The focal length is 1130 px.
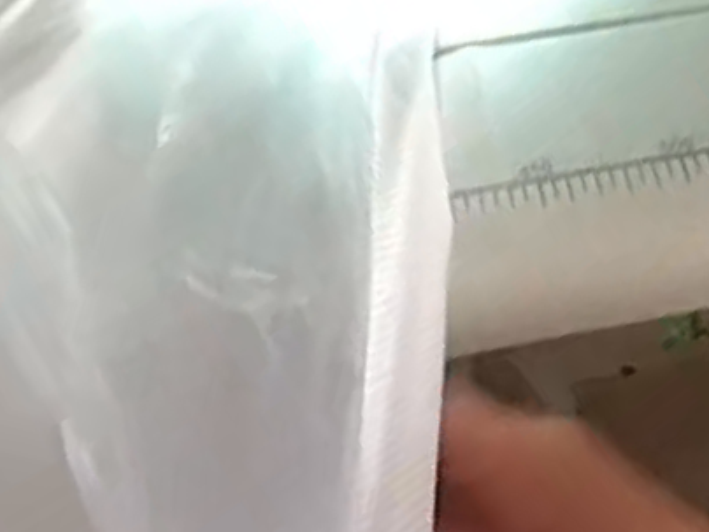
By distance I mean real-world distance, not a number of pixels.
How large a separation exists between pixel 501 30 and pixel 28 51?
160 mm

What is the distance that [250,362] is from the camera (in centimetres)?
31.6

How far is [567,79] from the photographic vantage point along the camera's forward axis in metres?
0.400

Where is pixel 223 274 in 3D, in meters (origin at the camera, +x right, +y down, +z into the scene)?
(-0.035, 0.002, 0.327)

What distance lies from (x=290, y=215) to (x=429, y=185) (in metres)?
0.045

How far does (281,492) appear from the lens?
1.022 feet

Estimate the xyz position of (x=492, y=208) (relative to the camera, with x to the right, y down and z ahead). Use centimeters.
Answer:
(4.6, -1.9, 37.4)

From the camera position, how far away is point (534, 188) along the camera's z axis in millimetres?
377

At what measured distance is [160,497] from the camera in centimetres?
30.7

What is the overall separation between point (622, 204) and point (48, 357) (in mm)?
180

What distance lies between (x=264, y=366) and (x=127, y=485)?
1.73 inches

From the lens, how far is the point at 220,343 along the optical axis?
1.036 feet

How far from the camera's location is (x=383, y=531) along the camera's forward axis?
0.259 metres

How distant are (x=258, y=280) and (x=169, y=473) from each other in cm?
5.6

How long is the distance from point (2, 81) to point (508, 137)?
0.528 feet

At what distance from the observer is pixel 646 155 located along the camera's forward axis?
377 mm

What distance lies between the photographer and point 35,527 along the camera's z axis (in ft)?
1.042

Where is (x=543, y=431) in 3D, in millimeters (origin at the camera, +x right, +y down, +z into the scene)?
(57, 50, 343)
